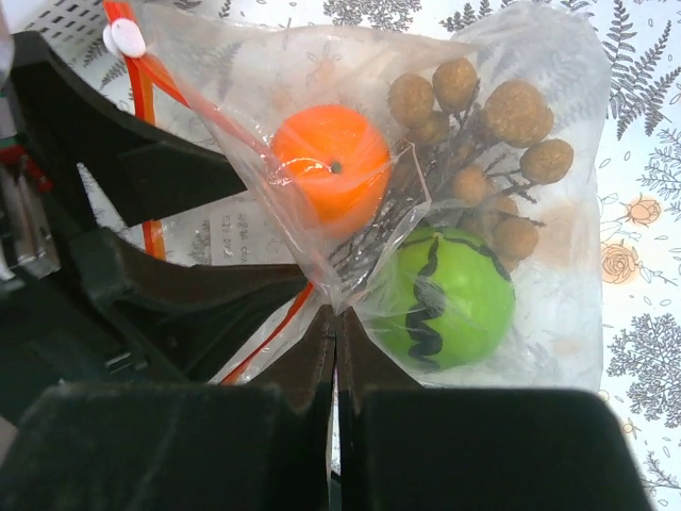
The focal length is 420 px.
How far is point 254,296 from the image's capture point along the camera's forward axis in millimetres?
177

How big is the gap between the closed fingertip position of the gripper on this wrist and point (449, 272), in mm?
90

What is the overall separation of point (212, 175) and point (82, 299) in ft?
0.35

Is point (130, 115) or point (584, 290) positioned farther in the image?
point (584, 290)

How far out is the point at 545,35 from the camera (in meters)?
0.27

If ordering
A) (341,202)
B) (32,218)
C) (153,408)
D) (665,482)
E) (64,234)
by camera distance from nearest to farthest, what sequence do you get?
1. (153,408)
2. (32,218)
3. (64,234)
4. (341,202)
5. (665,482)

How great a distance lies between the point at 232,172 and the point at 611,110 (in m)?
0.25

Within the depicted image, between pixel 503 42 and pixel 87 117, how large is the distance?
24.7cm

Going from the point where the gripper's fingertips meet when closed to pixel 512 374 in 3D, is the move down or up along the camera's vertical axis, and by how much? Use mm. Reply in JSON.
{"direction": "down", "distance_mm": 56}

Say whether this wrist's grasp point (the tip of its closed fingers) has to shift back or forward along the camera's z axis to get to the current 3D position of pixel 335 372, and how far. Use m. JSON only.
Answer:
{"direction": "back", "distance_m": 0.055}

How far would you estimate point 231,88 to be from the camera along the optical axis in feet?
0.89

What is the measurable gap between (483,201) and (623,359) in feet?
0.52

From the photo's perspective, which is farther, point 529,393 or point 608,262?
point 608,262

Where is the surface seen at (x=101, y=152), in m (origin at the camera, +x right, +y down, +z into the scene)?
(-0.105, -0.047, 0.182)

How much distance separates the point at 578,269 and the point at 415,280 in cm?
13.8

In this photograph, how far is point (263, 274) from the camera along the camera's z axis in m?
0.18

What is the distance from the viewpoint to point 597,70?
0.882 feet

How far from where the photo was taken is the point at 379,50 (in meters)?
0.27

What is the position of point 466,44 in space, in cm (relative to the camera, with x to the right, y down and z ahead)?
(8.2, -14.1, 27.0)

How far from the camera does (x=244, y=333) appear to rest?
192 mm

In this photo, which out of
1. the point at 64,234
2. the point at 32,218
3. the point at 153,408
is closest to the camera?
the point at 153,408

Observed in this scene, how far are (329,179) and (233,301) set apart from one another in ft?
0.29

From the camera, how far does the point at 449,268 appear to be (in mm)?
218

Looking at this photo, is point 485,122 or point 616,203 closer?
point 485,122

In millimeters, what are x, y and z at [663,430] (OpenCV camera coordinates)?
(230, 121, 294)

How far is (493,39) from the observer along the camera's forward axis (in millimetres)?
270

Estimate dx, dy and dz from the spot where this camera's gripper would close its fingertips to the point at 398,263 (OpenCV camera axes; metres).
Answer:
(0.032, -0.017, 0.073)
